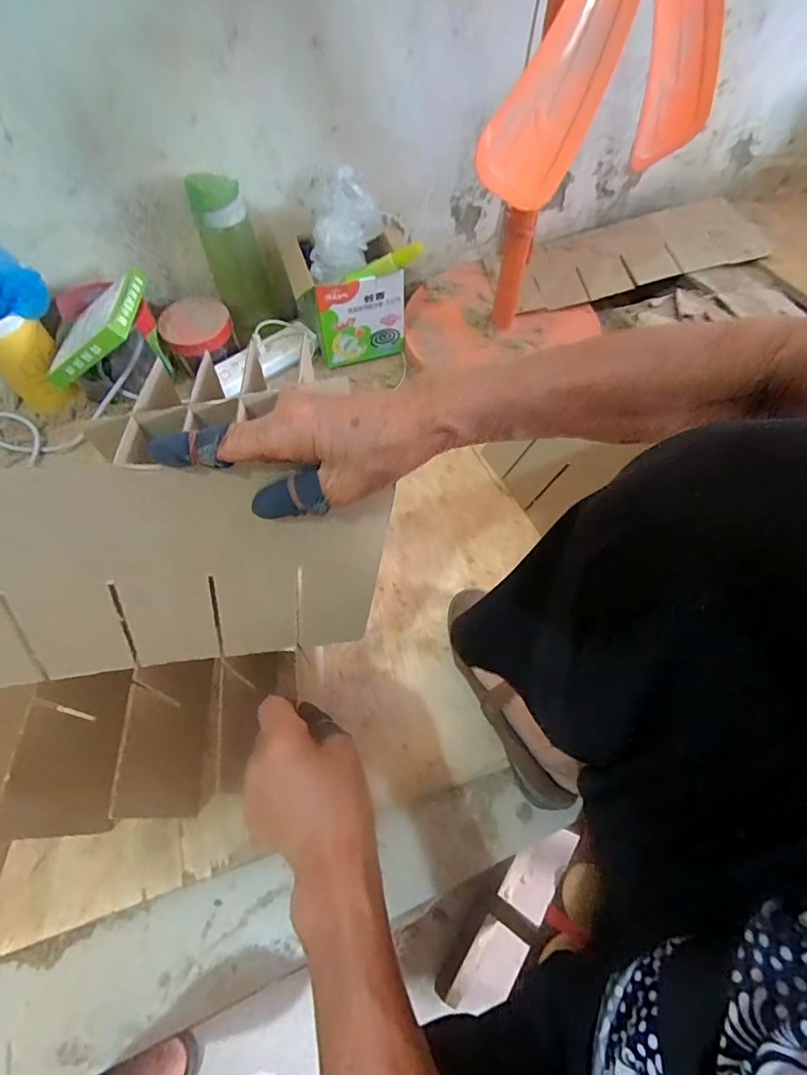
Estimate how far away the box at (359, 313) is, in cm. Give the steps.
Opposite edges: (360, 278), (359, 364)
Physical size ≈ 12.7 cm
Apparent size = √((360 − 359)² + (364 − 278)²) = 86 px
Focal length ≈ 480 px
Distance = focal length × physical size / apparent size = 480 × 12.7 / 86 = 70.9 cm
